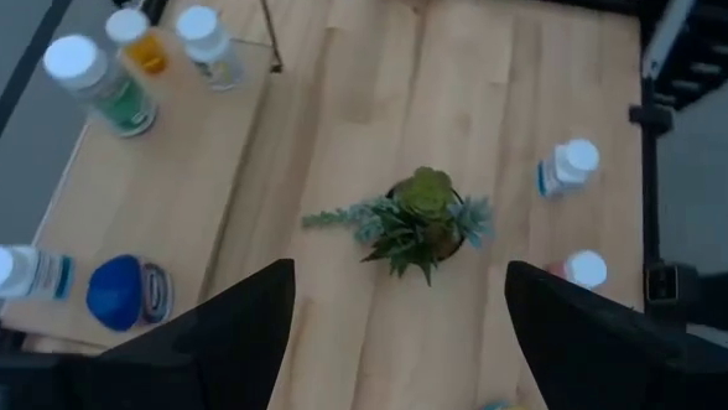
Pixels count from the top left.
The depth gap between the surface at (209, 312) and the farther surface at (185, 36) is 0.36m.
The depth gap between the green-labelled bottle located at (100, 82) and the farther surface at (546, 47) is 0.20m.
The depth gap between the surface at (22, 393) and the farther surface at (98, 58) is 0.37m.
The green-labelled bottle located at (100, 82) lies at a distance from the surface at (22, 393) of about 0.47m.
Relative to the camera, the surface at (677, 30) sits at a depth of 0.57m.
